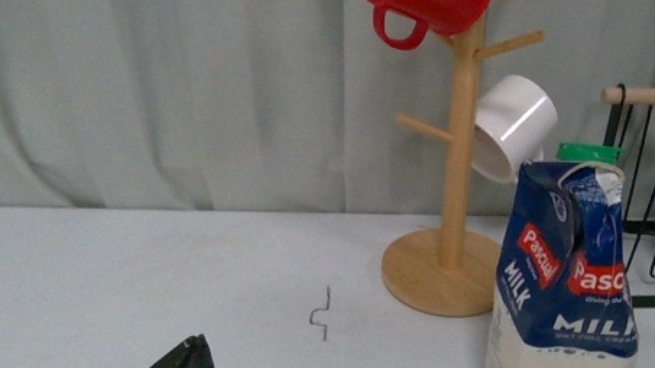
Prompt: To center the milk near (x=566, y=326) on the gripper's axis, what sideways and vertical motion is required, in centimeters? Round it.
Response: 9 centimeters right; 13 centimeters down

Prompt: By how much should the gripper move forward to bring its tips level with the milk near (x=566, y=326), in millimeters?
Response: ~154 millimeters

